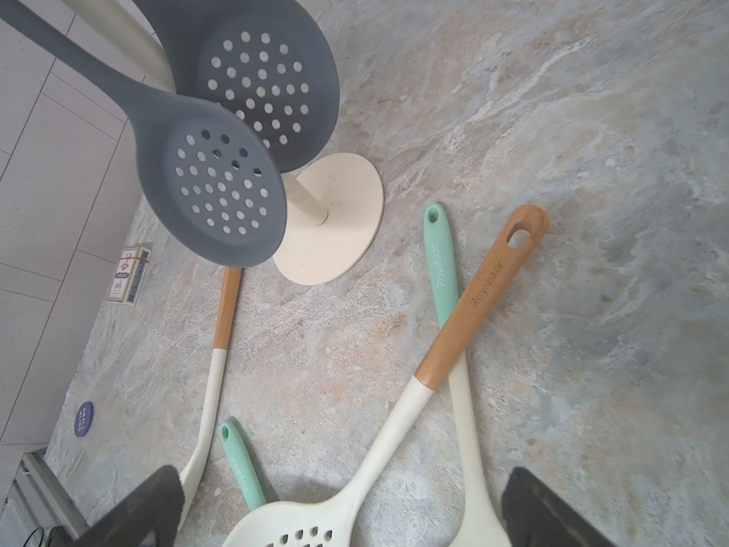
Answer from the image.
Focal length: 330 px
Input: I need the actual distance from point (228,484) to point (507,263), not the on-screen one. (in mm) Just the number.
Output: 317
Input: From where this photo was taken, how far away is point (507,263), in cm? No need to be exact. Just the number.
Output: 21
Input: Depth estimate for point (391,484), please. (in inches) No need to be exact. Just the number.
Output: 10
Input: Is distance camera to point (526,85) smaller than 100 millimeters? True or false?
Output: False.
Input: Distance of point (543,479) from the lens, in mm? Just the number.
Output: 202
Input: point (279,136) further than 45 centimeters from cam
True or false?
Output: False.
